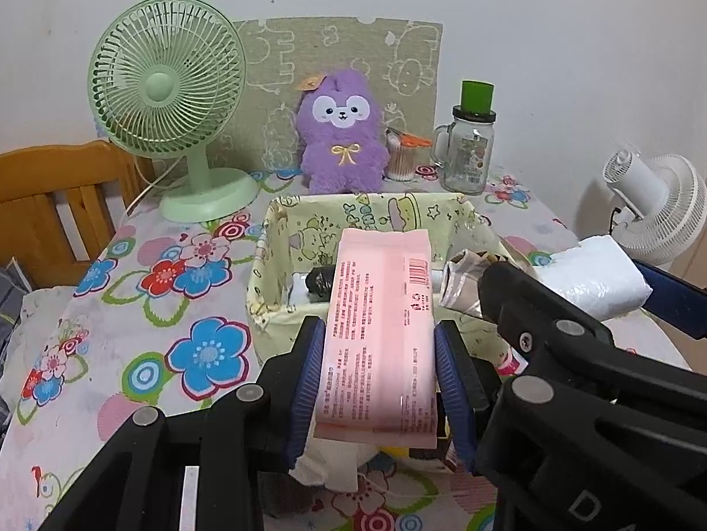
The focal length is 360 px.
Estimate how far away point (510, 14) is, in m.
0.56
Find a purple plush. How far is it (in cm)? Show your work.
Position in the image: (339, 119)
Opposite edges: (303, 138), (381, 127)
Apparent size = sqrt((381 - 303)^2 + (138 - 127)^2) = 79 px
Physical size ≈ 12.7 cm
Depth = focal length * physical size / apparent size = 360 * 12.7 / 79 = 57.9 cm
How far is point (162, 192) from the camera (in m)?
0.56
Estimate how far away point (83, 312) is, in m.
0.30
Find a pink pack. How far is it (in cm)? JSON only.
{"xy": [378, 388], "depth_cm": 10.3}
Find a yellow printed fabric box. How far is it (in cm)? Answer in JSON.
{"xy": [301, 234], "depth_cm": 34.9}
